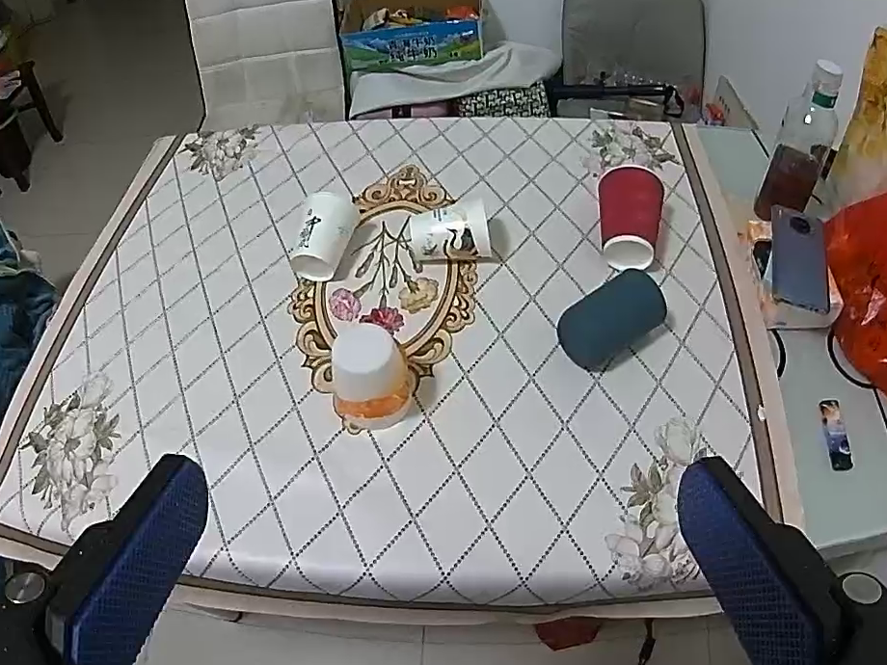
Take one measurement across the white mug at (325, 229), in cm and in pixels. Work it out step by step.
Physical span ≈ 10.6 cm
Endpoints: (309, 280), (338, 194)
Span in pixels = √((338 − 309)² + (280 − 194)²) = 91 px
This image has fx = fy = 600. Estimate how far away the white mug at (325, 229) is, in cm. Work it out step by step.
Distance = focal length × physical span ÷ span in pixels = 600 × 10.6 ÷ 91 = 69.9 cm
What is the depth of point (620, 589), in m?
0.455
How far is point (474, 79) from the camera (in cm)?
135.5
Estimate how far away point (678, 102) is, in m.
1.388
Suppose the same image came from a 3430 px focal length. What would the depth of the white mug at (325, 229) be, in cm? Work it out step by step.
Distance = focal length × physical span ÷ span in pixels = 3430 × 10.6 ÷ 91 = 399.5 cm
